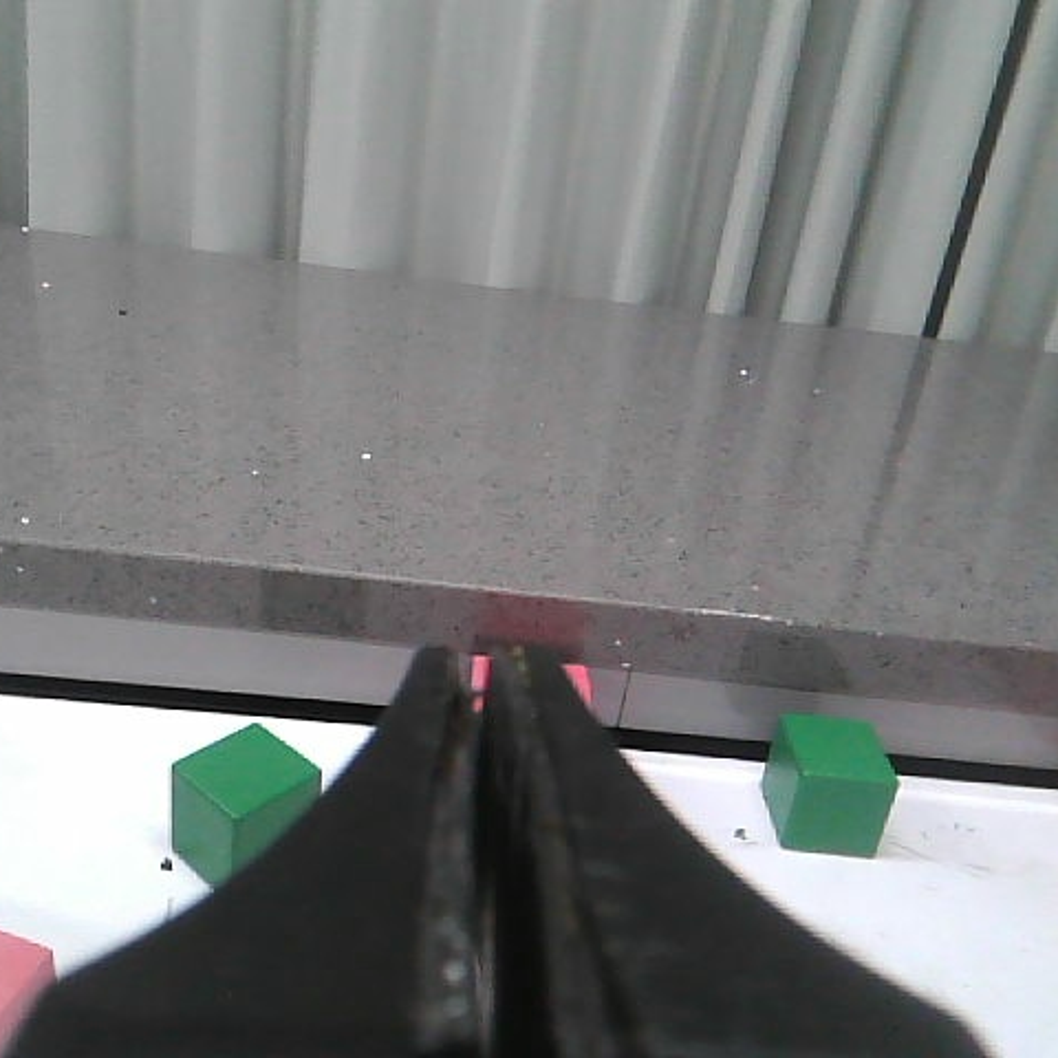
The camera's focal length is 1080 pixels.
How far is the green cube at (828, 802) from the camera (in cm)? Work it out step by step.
Actual span ≈ 6.8 cm
Endpoints: (823, 852), (837, 716)
Span in pixels = √((837 − 823)² + (852 − 716)²) = 137 px
Depth = focal length × actual span / span in pixels = 1080 × 6.8 / 137 = 53.6 cm
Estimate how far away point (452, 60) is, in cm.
107.5
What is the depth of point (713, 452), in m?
0.77
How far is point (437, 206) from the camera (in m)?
1.13
